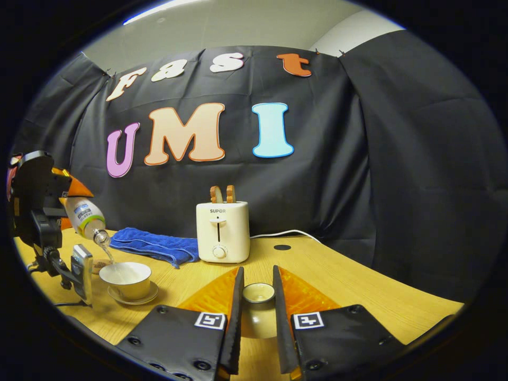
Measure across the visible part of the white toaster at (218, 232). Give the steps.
Physical size ~ 13.9 cm
Edges: (196, 233), (249, 231)
Size in the image = sqrt((249 - 196)**2 + (233 - 231)**2) = 53 px
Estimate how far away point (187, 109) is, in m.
0.682
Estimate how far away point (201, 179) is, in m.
0.706
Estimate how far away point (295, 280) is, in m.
0.117
